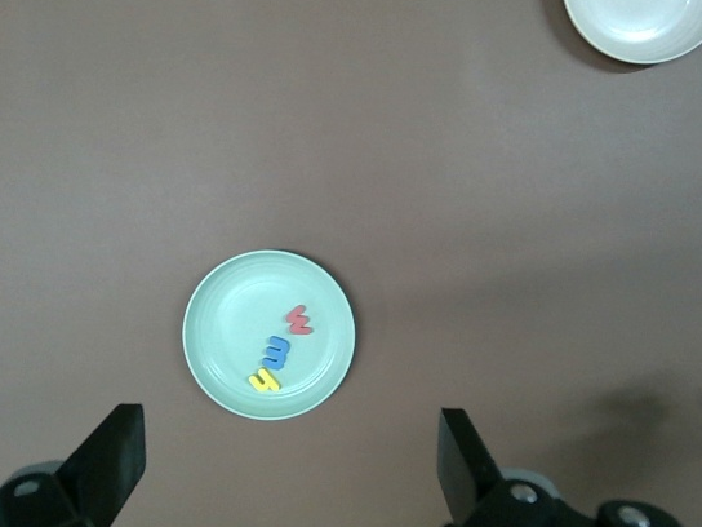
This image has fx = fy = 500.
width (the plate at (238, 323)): 19.9 cm
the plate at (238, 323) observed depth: 59.7 cm
